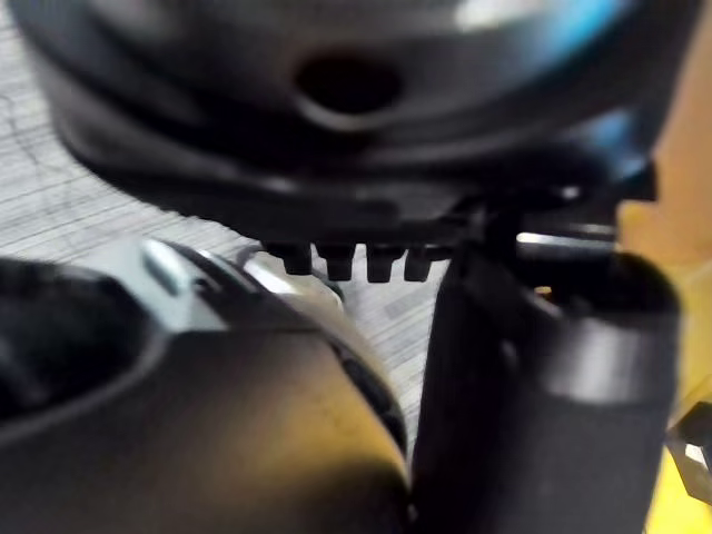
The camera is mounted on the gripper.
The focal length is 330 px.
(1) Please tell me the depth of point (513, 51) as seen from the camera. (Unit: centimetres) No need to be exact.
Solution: 4
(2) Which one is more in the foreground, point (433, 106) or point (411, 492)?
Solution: point (433, 106)
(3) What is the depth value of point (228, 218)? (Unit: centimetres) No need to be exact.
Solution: 7
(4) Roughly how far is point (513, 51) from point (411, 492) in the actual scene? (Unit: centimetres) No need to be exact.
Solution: 8
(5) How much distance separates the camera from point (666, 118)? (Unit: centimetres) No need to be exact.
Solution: 5
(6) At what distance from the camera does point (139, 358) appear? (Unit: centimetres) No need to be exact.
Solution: 5
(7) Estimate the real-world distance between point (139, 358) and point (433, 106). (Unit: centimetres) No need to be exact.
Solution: 6
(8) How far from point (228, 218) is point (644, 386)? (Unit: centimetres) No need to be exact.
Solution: 7
